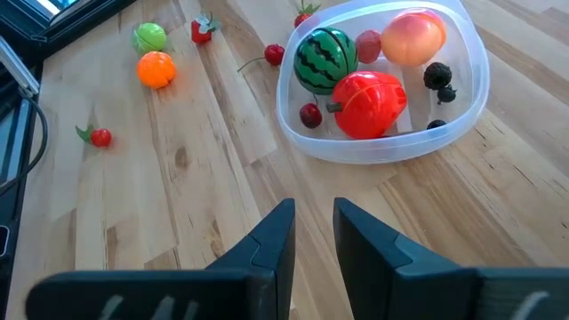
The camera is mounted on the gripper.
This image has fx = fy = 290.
Question: Width of the dark-striped green watermelon please. No need to be exact.
Answer: 6 centimeters

Question: How far is the small pink fruit at pixel (368, 40) from me, looking through this camera? No need to be exact.
Answer: 30 centimeters

Question: Along the viewing direction, how far away is the red fruit at pixel (311, 116)? No need to be exact.
Answer: 29 centimeters

